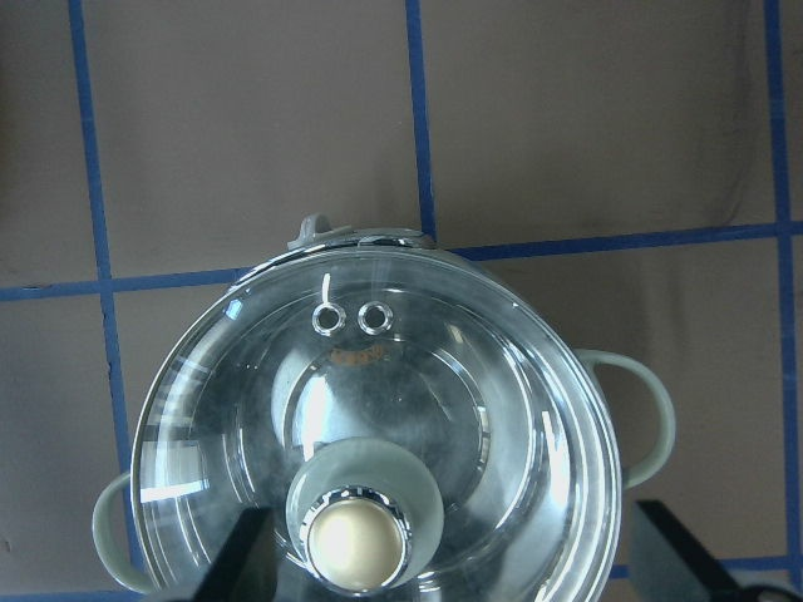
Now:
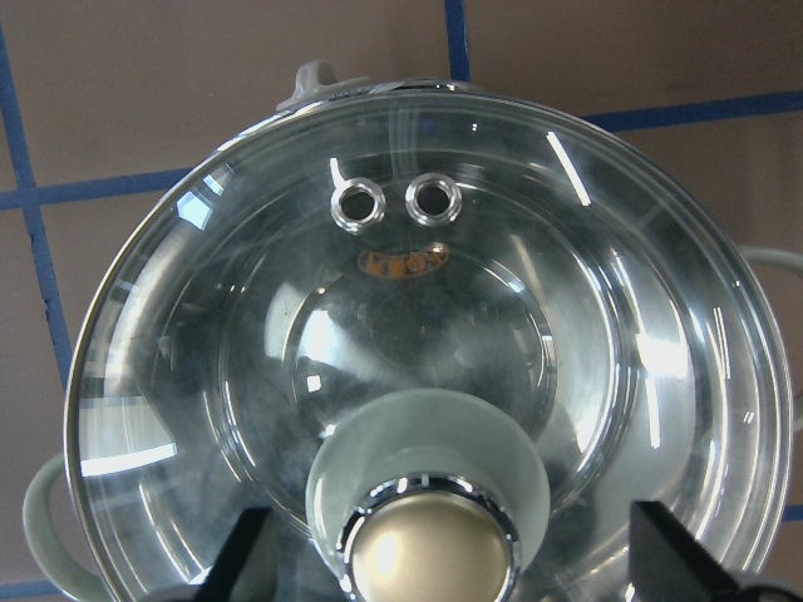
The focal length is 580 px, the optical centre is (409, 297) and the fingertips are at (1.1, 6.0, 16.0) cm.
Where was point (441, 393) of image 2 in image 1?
[376, 441]
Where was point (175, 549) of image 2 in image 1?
[201, 561]
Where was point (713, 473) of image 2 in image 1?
[578, 514]
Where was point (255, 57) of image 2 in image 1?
[277, 195]
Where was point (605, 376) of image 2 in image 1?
[526, 441]
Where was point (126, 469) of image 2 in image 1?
[170, 497]
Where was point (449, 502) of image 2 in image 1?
[374, 506]
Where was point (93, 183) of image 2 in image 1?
[153, 278]
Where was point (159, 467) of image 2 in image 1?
[192, 497]
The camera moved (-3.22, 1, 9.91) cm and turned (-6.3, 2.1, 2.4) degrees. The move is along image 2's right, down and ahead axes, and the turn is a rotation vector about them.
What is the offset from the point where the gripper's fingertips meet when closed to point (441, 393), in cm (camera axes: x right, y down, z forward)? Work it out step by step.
Same point in image 1: (376, 441)
Lens distortion: small
Without the rotation = (376, 441) rotated by (6.3, -2.1, -2.4) degrees = (360, 377)
Parallax in x = 360 - 441 = -81 px
Pixels from centre = 360 - 409 = -49 px
Depth = (focal length * move right - pixels from centre * move ahead) / parallax = (580 * (-3.22) - (-49) * 9.91) / (-81) = (-1867.6 - (-485.59)) / (-81) = -1382.01 / (-81) = 17.1 cm
Right of the camera = (x - centre x) * depth / focal length = (441 - 409) * 17.1 / 580 = 0.9 cm
Down from the camera = (y - centre y) * depth / focal length = (393 - 297) * 17.1 / 580 = 2.8 cm
Offset = (right, down, depth) - fingertips = (0.9, 2.8, 17.1) - (1.1, 6.0, 16.0) = (-0.2, -3.2, 1.1) cm
Between the fingers? no
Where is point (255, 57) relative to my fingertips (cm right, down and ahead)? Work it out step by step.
Same point in image 1: (277, 195)
Lens distortion: small
Without the rotation = (277, 195) rotated by (6.3, -2.1, -2.4) degrees = (245, 133)
Parallax in y = 133 - 57 = 76 px
Pixels from centre = 133 - 297 = -164 px
Depth = (focal length * move down - pixels from centre * move ahead) / parallax = (580 * 1 - (-164) * 9.91) / 76 = (580 - (-1625.24)) / 76 = 2205.24 / 76 = 29.0 cm
Right of the camera = (x - centre x) * depth / focal length = (255 - 409) * 29.0 / 580 = -7.7 cm
Down from the camera = (y - centre y) * depth / focal length = (57 - 297) * 29.0 / 580 = -12.0 cm
Offset = (right, down, depth) - fingertips = (-7.7, -12.0, 29.0) - (1.1, 6.0, 16.0) = (-8.8, -18.0, 13.0) cm
Between the fingers? no
